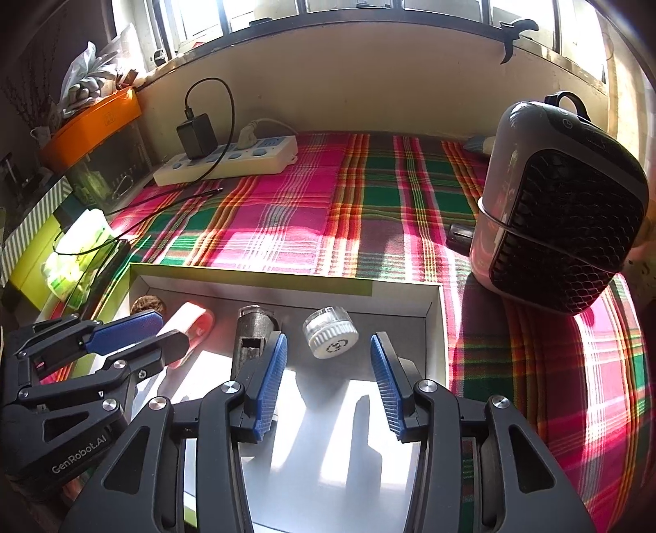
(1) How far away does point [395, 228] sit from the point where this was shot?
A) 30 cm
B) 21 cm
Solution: B) 21 cm
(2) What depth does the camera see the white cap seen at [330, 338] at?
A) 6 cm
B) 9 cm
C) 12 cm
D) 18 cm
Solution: C) 12 cm
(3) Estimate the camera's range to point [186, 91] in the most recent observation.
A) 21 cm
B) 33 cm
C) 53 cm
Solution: B) 33 cm
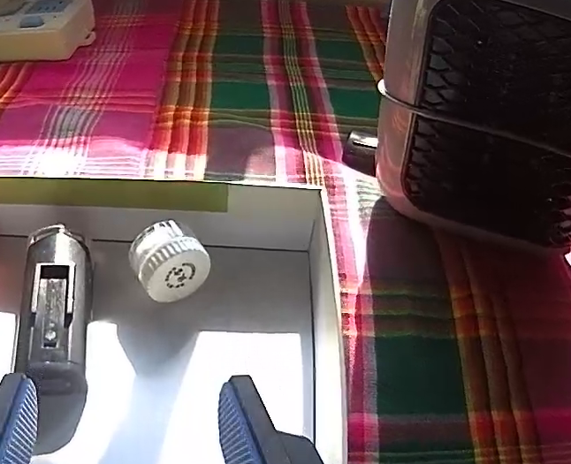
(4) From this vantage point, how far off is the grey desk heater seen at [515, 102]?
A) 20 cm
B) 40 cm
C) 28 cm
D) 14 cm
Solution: A) 20 cm
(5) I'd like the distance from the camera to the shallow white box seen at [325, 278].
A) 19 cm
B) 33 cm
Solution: A) 19 cm
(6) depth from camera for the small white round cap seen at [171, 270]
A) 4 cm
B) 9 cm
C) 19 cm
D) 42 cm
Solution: C) 19 cm
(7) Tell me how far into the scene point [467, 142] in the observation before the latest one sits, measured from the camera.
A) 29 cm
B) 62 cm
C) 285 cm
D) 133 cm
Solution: A) 29 cm
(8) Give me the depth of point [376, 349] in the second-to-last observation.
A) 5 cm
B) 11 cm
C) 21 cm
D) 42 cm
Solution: B) 11 cm
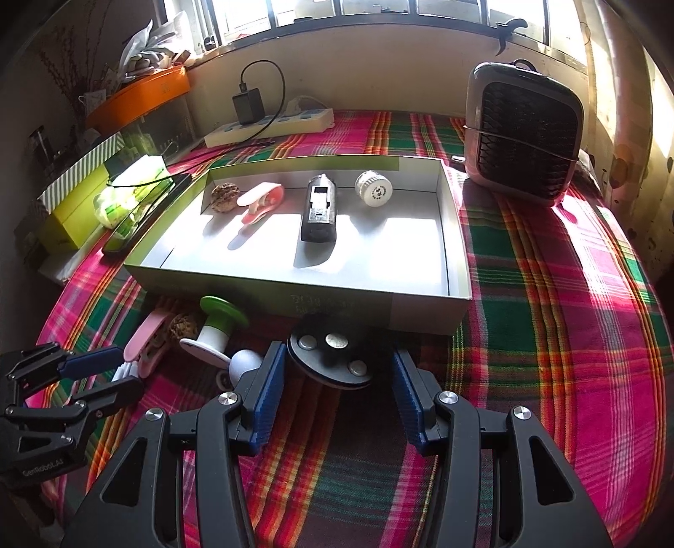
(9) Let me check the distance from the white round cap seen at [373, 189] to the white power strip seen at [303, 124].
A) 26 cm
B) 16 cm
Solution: A) 26 cm
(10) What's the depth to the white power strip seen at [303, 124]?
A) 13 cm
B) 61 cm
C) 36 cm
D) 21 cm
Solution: C) 36 cm
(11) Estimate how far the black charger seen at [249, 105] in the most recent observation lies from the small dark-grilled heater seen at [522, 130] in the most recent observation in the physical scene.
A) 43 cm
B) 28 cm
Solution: A) 43 cm
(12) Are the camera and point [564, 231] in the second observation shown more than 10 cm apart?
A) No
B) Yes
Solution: B) Yes
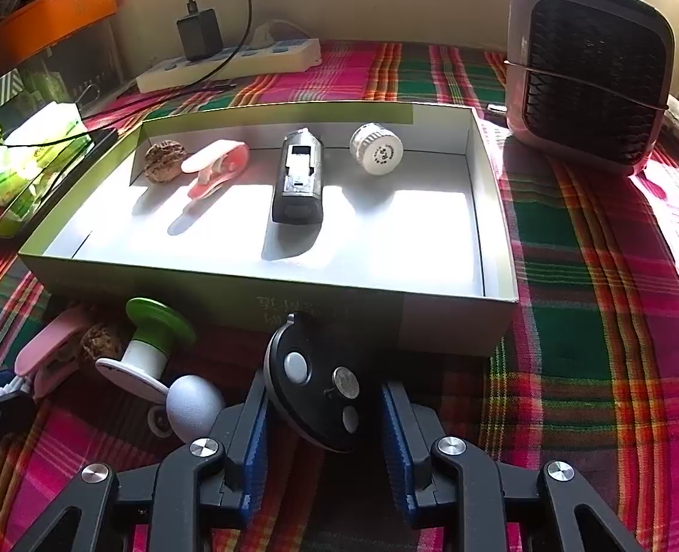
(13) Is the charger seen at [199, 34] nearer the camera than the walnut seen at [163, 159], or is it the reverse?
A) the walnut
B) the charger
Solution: A) the walnut
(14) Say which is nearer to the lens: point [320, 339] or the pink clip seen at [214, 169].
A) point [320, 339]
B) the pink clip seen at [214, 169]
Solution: A) point [320, 339]
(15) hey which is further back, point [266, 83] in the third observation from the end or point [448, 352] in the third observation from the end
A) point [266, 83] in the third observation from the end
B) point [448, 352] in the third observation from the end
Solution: A) point [266, 83] in the third observation from the end
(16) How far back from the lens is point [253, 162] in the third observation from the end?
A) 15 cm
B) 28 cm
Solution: B) 28 cm
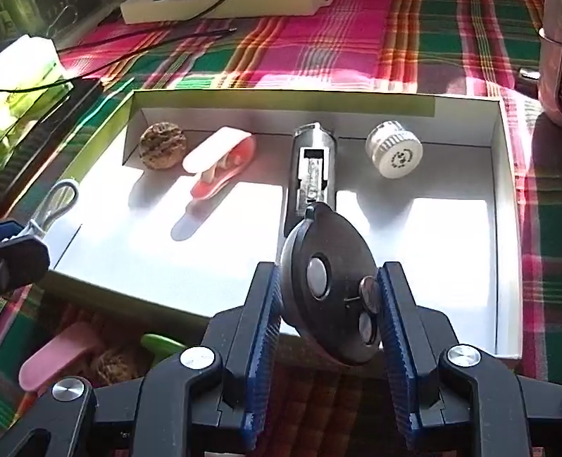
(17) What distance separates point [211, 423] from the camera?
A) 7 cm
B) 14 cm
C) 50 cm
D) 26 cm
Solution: A) 7 cm
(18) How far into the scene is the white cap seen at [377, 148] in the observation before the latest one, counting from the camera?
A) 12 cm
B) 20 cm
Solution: B) 20 cm
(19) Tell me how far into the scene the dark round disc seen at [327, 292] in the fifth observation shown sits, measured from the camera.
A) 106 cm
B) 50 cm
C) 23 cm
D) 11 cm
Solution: D) 11 cm
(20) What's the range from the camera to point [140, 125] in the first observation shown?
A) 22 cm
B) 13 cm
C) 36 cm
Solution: C) 36 cm
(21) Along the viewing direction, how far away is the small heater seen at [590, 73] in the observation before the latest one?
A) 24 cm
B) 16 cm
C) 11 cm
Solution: B) 16 cm
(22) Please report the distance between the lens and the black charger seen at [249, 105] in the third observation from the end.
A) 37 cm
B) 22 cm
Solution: A) 37 cm
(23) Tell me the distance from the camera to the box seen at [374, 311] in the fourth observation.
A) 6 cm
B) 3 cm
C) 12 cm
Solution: C) 12 cm
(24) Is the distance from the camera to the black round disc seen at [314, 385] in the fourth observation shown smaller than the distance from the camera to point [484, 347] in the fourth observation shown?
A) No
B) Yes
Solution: B) Yes
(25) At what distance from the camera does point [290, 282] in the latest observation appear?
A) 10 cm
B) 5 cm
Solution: A) 10 cm
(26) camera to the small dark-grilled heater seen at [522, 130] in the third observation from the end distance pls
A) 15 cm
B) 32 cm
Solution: A) 15 cm
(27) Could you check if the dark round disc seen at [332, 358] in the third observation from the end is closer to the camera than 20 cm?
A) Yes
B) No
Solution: A) Yes
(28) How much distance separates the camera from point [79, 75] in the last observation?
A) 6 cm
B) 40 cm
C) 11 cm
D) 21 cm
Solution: B) 40 cm
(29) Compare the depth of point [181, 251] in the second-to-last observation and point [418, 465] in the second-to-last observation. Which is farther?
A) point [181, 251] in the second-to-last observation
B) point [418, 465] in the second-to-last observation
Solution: A) point [181, 251] in the second-to-last observation
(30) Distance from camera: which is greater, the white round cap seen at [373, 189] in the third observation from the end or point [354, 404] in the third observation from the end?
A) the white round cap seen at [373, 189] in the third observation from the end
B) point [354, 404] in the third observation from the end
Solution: A) the white round cap seen at [373, 189] in the third observation from the end
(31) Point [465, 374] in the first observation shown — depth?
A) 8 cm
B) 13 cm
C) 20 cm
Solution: B) 13 cm
